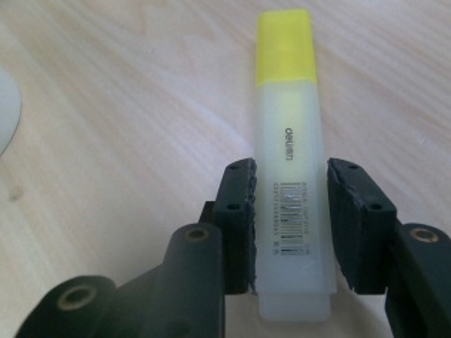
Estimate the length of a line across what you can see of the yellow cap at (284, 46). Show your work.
Real size: about 2.2 cm
Edge pixels: (257, 48), (311, 45)
Apparent size = sqrt((311 - 257)^2 + (48 - 45)^2) = 54 px
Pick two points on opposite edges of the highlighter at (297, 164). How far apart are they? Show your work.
Real size: about 2.0 cm
Edge pixels: (259, 165), (324, 164)
Apparent size = sqrt((324 - 259)^2 + (165 - 164)^2) = 65 px
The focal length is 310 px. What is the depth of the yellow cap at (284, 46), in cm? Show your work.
Distance from the camera = focal length * real size / apparent size = 310 * 2.2 / 54 = 12.6 cm
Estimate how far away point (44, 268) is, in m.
0.11
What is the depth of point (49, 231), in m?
0.12
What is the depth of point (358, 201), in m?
0.07
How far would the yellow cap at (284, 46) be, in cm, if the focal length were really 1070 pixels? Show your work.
Distance from the camera = focal length * real size / apparent size = 1070 * 2.2 / 54 = 43.6 cm
